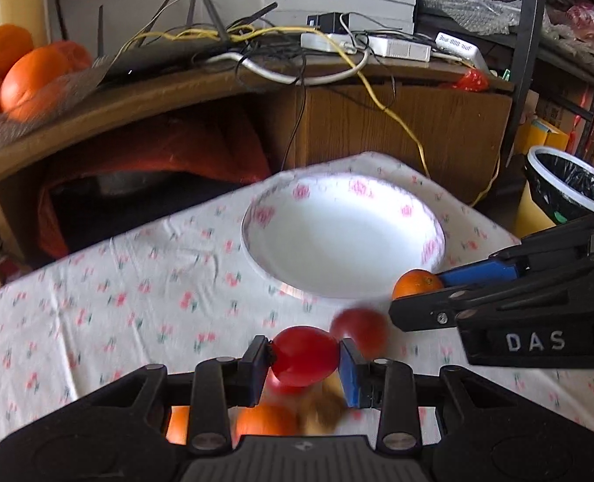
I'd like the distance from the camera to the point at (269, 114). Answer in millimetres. The depth is 506 mm.
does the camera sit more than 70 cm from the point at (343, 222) No.
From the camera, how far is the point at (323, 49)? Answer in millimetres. 481 mm from the camera.
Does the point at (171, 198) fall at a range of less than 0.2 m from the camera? No.
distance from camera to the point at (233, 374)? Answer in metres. It's roughly 0.103 m from the lens.
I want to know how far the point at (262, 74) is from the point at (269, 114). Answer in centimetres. Roughly 19.2 cm.
